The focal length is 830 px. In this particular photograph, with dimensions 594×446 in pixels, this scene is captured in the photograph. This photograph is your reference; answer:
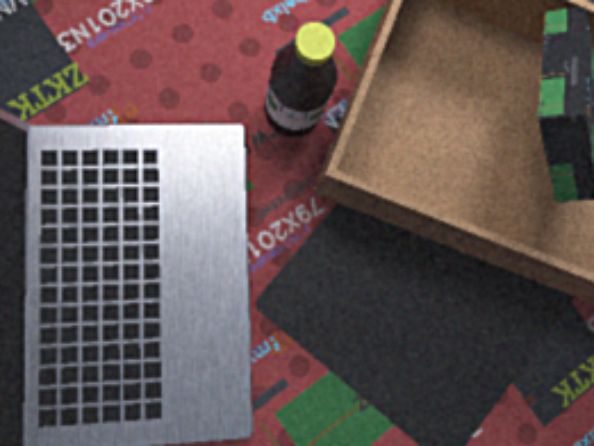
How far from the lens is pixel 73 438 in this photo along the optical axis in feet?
2.68

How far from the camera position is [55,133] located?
0.84 m

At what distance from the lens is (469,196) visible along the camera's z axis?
88.1 cm

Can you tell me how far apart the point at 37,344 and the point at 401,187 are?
389 mm

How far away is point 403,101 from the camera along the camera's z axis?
88.5cm

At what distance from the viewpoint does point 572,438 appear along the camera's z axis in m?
0.87

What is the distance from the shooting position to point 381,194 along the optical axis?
2.472 ft

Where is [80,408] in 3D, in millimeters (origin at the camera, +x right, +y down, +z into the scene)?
(-201, 174, 821)

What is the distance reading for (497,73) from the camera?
35.32 inches

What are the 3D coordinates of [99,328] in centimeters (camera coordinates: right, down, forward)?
(-18.7, 10.0, 82.8)

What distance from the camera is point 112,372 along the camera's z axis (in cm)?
82.5

